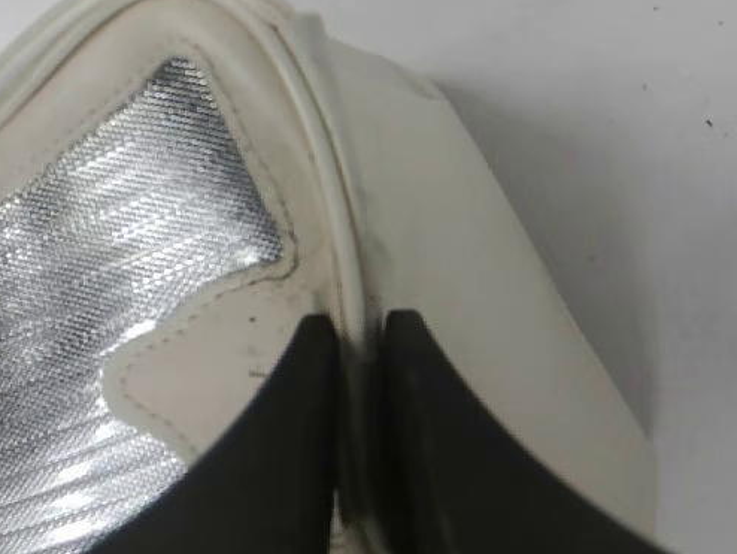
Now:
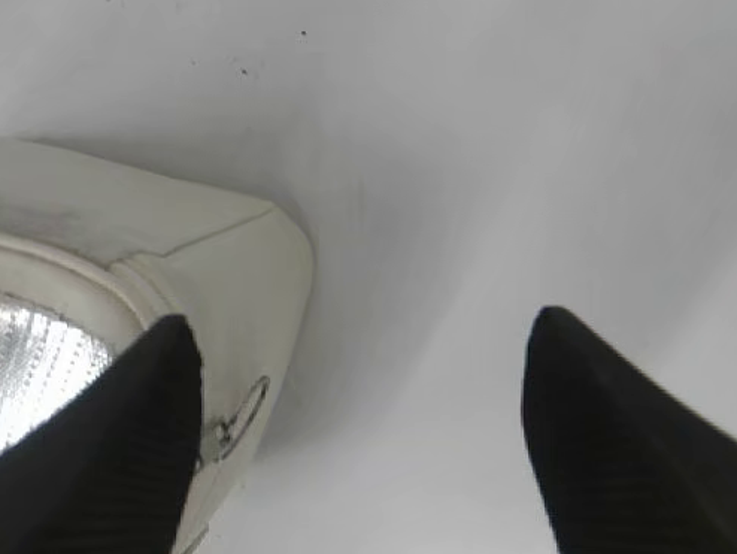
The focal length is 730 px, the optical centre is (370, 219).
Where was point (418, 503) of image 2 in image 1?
out of view
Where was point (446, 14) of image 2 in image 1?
out of view
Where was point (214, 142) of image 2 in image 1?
[632, 181]
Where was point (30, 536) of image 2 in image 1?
on the gripper
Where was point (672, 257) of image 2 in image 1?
out of view
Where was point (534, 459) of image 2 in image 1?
on the gripper
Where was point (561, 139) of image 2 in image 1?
out of view
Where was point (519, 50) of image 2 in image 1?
out of view
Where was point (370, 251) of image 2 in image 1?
out of view
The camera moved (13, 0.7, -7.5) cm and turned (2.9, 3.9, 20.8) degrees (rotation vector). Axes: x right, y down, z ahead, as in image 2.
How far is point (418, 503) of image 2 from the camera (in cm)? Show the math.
In image 1: out of view, so can't triangulate
Estimated depth ≈ 31.6 cm
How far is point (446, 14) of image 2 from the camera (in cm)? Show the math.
In image 1: out of view, so can't triangulate
Estimated depth ≈ 29.7 cm
